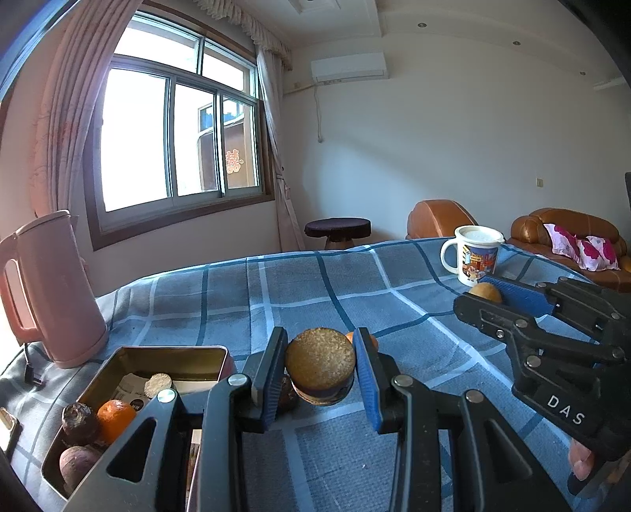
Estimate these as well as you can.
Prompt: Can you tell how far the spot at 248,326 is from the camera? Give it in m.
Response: 0.323 m

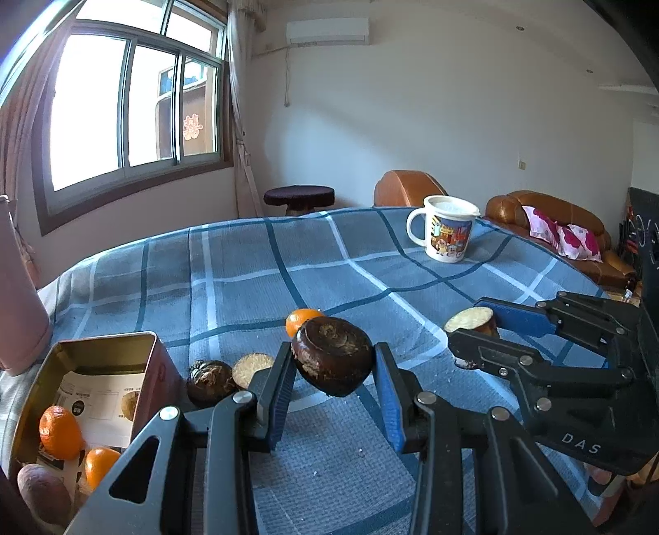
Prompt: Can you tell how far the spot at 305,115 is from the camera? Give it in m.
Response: 2.064 m

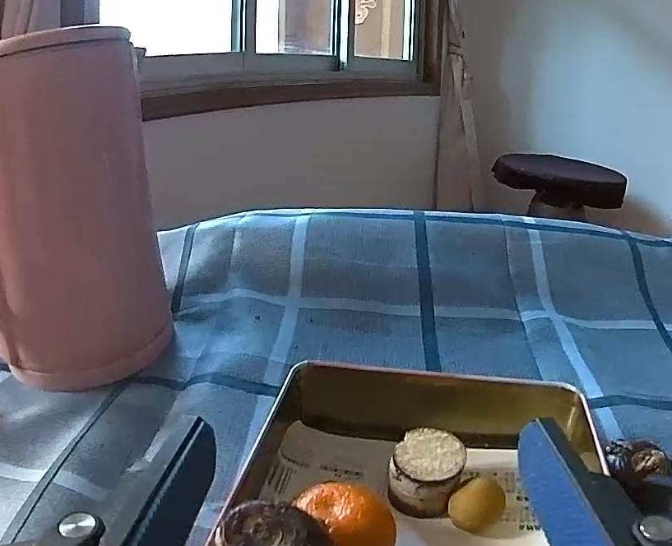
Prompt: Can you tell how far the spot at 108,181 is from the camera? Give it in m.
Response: 0.290 m

